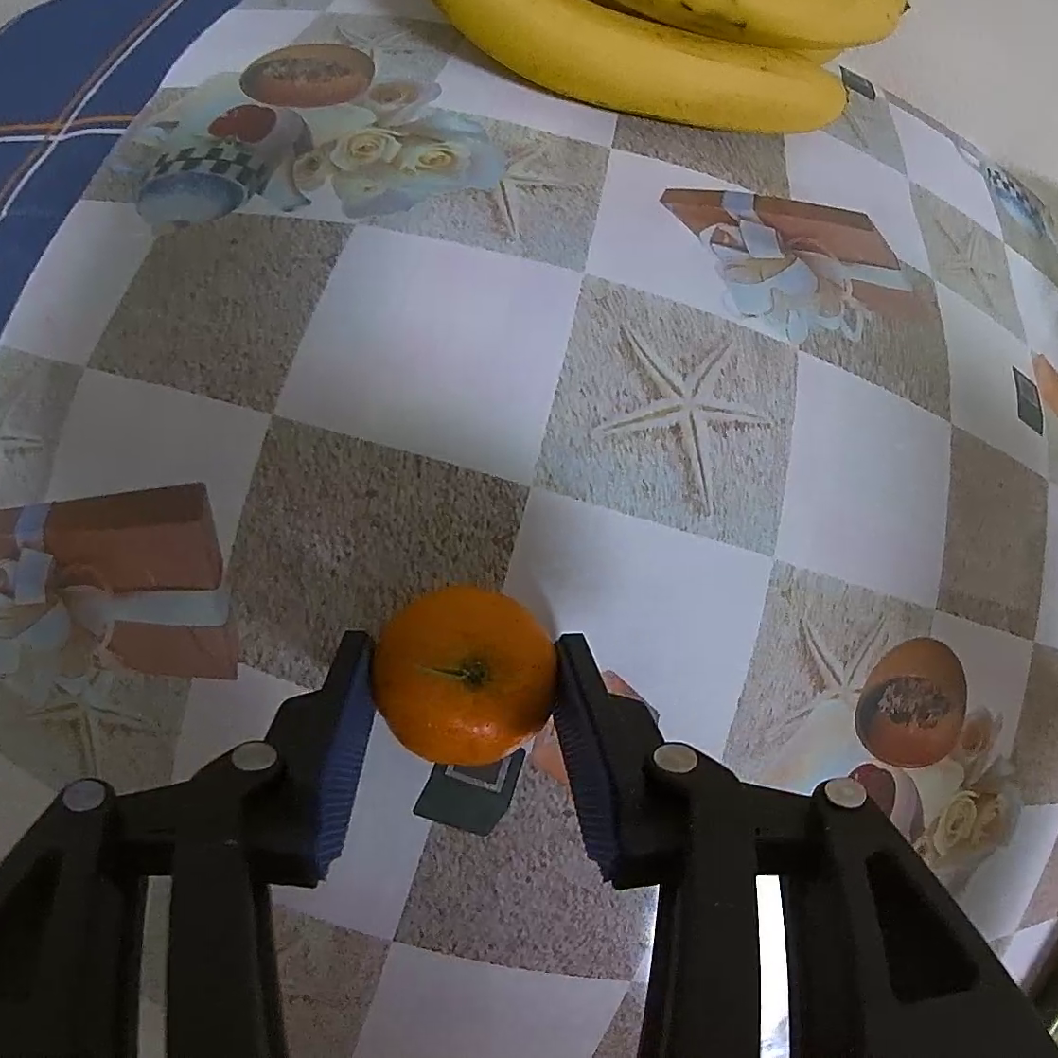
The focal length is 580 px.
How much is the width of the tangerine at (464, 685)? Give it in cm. About 4 centimetres across.
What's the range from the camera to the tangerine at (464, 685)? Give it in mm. About 101 millimetres from the camera.
